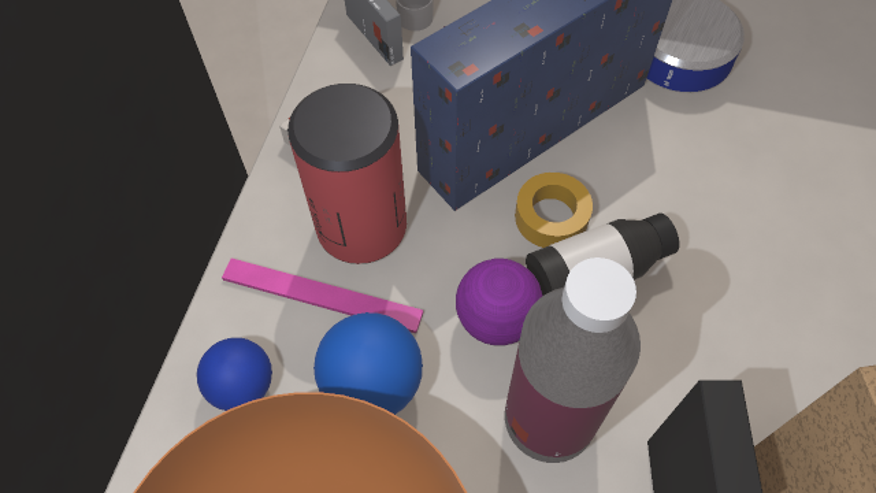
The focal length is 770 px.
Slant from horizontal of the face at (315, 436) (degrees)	67°
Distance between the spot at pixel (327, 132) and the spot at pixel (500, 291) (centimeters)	14 cm
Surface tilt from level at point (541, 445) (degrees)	90°
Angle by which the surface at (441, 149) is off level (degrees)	90°
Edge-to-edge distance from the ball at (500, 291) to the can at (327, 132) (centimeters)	6 cm
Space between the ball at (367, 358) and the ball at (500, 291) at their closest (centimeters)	3 cm
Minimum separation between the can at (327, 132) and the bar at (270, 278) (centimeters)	2 cm
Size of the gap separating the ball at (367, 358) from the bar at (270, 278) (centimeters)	2 cm
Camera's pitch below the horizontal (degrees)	61°
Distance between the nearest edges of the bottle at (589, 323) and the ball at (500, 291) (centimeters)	2 cm
